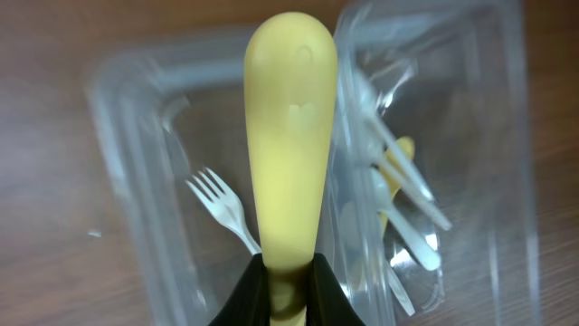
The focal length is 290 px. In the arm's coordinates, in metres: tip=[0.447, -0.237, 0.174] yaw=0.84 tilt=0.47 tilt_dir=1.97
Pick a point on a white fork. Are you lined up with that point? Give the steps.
White fork: pixel (220, 199)
Where the gripper would land: (286, 267)
Error right in the picture: about -0.024 m
Error up in the picture: about -0.005 m (as if seen from straight overhead; perspective puts the point's pixel above the landing spot)
Picture right, in the arm's axes = (cos(yaw), sin(yaw)) = (cos(0.84), sin(0.84)) = (0.667, 0.745)
Picture up, in the arm's axes = (-sin(yaw), cos(yaw)) = (-0.745, 0.667)
Move = error right * picture right + error up * picture up = -0.024 * (0.667, 0.745) + (-0.005) * (-0.745, 0.667) = (-0.012, -0.021) m
Target = tip + move = (0.447, -0.237) + (-0.012, -0.021) = (0.435, -0.258) m
Length of the move = sqrt((-0.012)^2 + (-0.021)^2) = 0.024 m
Lined up (within 0.02 m)? 0.024 >= 0.02, so no
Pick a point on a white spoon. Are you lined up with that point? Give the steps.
White spoon: pixel (427, 256)
Where the gripper would land: (286, 267)
Error right in the picture: about 0.193 m
Error up in the picture: about -0.073 m (as if seen from straight overhead; perspective puts the point's pixel above the landing spot)
Picture right, in the arm's axes = (cos(yaw), sin(yaw)) = (cos(0.84), sin(0.84)) = (0.667, 0.745)
Picture up, in the arm's axes = (-sin(yaw), cos(yaw)) = (-0.745, 0.667)
Move = error right * picture right + error up * picture up = 0.193 * (0.667, 0.745) + (-0.073) * (-0.745, 0.667) = (0.183, 0.095) m
Target = tip + move = (0.447, -0.237) + (0.183, 0.095) = (0.630, -0.142) m
Length of the move = sqrt(0.183^2 + 0.095^2) = 0.206 m
Lined up (within 0.02 m)? 0.206 >= 0.02, so no
